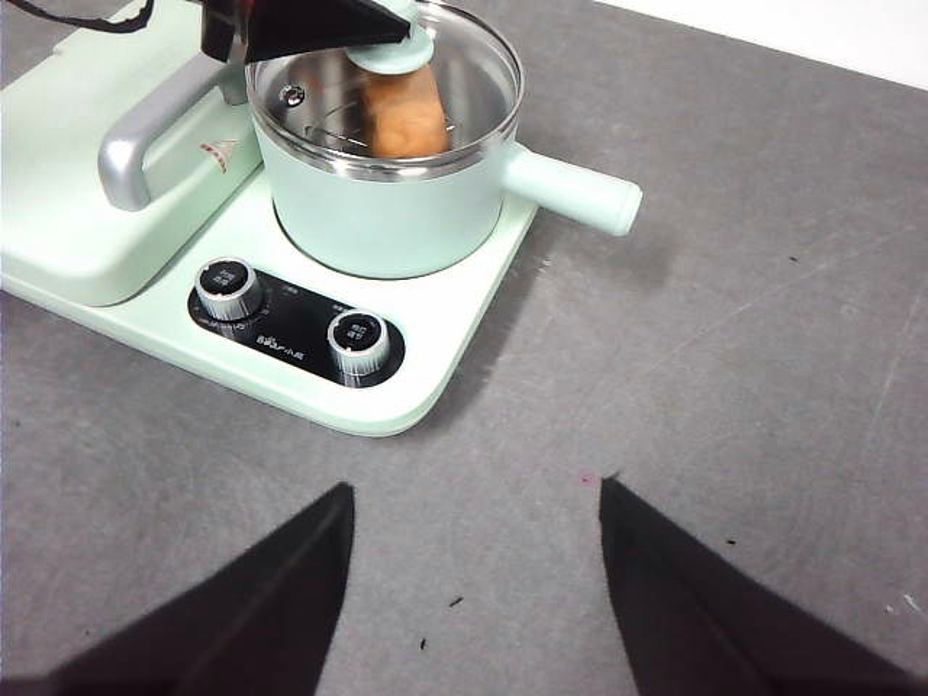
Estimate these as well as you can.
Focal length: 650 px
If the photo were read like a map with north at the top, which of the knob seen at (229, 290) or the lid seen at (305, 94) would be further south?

the knob

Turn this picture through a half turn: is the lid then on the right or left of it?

right

